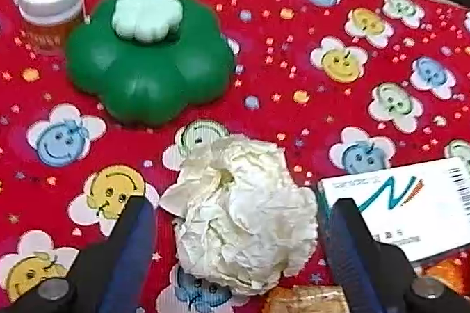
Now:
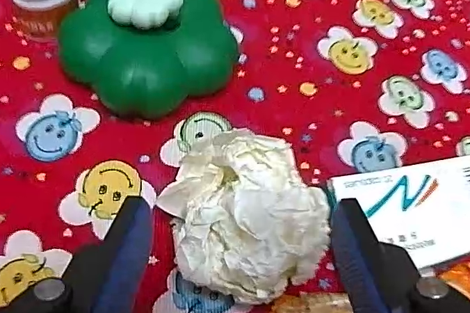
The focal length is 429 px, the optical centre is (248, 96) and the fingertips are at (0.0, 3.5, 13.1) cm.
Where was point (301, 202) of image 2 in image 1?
[291, 200]
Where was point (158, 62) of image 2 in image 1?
[159, 73]
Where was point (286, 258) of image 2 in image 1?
[277, 251]
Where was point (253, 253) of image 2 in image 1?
[247, 247]
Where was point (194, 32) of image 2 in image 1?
[193, 44]
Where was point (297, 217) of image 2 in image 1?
[287, 214]
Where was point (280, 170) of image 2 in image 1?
[272, 171]
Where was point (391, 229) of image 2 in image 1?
[378, 226]
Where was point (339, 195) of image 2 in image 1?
[330, 196]
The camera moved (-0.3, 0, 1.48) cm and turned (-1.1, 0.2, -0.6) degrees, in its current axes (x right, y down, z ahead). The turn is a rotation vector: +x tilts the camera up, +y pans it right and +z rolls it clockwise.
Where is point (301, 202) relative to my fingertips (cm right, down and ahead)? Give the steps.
Match in image 1: (291, 200)
Lens distortion: small
Without the rotation = (291, 200) rotated by (1.1, -0.2, 0.6) degrees = (288, 192)
Disparity in x = 288 - 301 = -13 px
Pixels from centre = 288 - 248 = 40 px
Depth = (focal length * move right - pixels from centre * move ahead) / disparity = (429 * (-0.3) - 40 * 1.48) / (-13) = (-128.7 - 59.2) / (-13) = -187.9 / (-13) = 14.5 cm
Right of the camera ≈ 1.9 cm
Down from the camera ≈ 3.7 cm
From the fingertips = (right, down, depth) - fingertips = (1.9, 3.7, 14.5) - (0.0, 3.5, 13.1) = (1.9, 0.2, 1.4) cm
Between the fingers? maybe
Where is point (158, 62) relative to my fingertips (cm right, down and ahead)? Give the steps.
Match in image 1: (159, 73)
Lens distortion: small
Without the rotation = (159, 73) rotated by (1.1, -0.2, 0.6) degrees = (158, 64)
Disparity in y = 64 - 62 = 2 px, too small to triangulate
Depth ≈ 20.0 cm
Right of the camera = (x - centre x) * depth / focal length = (158 - 248) * 20.0 / 429 = -4.2 cm
Down from the camera = (y - centre y) * depth / focal length = (62 - 96) * 20.0 / 429 = -1.6 cm
From the fingertips = (right, down, depth) - fingertips = (-4.2, -1.6, 20.0) - (0.0, 3.5, 13.1) = (-4.2, -5.1, 6.9) cm
Between the fingers? no
